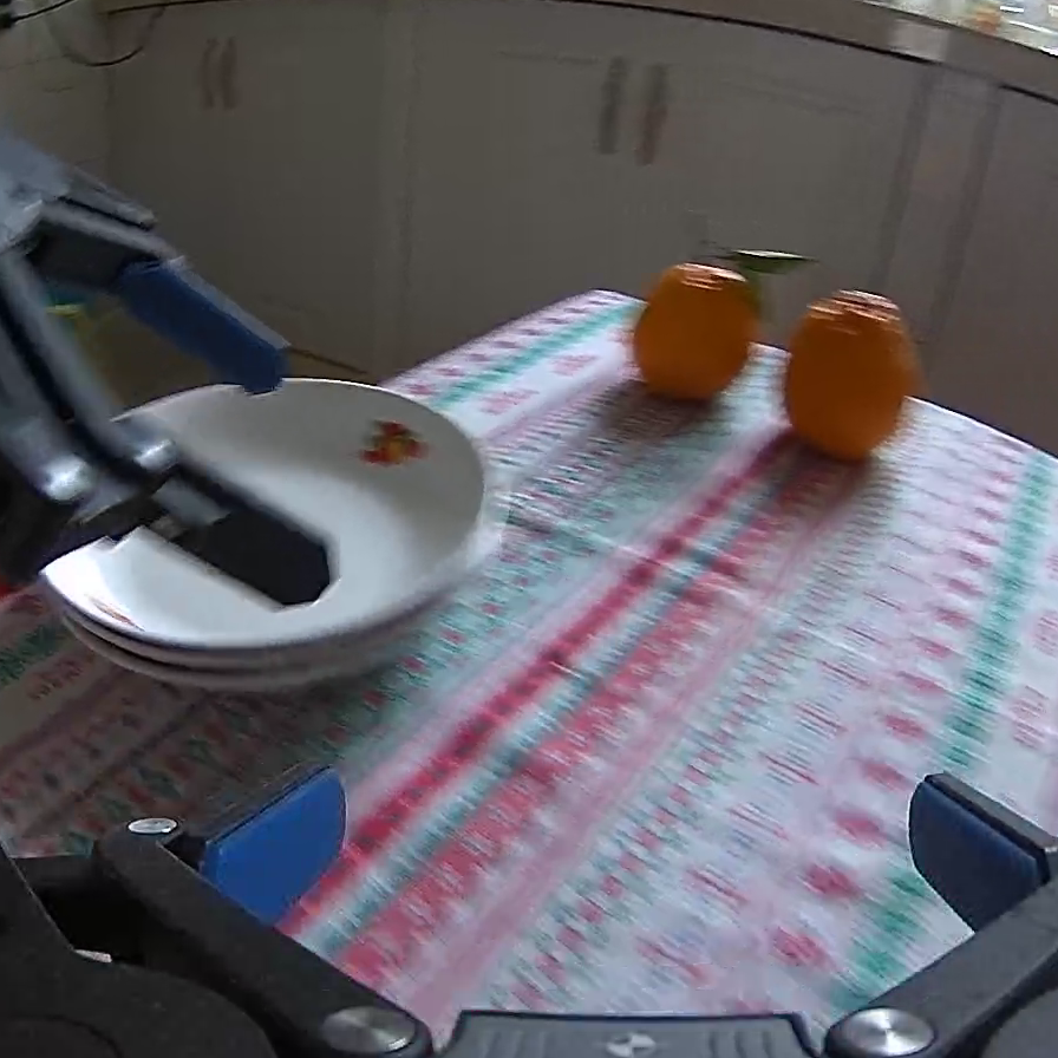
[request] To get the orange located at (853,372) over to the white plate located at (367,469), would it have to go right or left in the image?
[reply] Left.
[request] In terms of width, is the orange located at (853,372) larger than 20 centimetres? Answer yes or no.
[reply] No.
